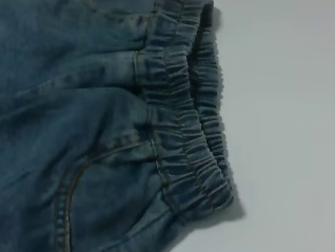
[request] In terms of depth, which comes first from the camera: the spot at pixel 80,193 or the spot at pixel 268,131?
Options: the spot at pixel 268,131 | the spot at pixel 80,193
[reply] the spot at pixel 80,193
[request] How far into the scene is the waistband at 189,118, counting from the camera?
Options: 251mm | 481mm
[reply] 481mm
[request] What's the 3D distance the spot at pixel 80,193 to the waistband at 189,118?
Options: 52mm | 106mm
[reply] 106mm
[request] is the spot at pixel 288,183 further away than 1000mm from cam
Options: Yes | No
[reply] No
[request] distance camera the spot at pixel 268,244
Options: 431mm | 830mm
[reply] 431mm
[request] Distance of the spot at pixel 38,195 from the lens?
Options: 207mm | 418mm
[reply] 418mm
